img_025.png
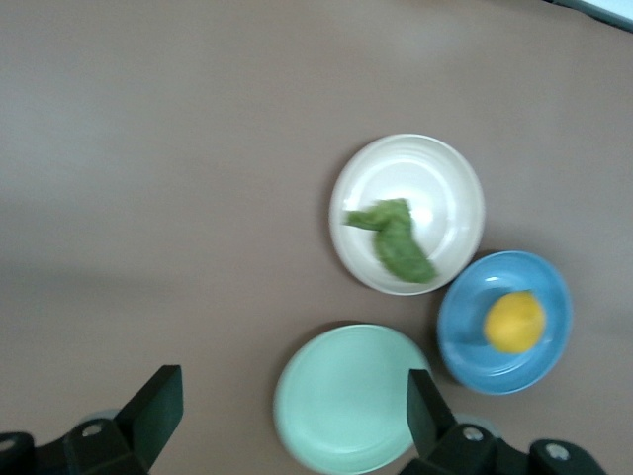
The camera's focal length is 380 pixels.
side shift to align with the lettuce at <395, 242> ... 10.2 cm to the right
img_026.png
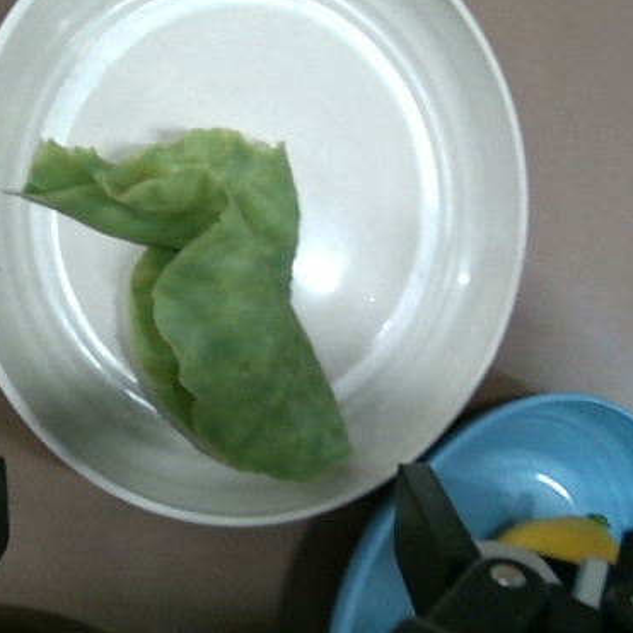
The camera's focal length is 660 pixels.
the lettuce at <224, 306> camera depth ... 19.4 cm
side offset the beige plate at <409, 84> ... 7.2 cm to the right
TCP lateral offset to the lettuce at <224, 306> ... 0.4 cm to the right
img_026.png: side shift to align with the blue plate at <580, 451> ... 15.9 cm to the right
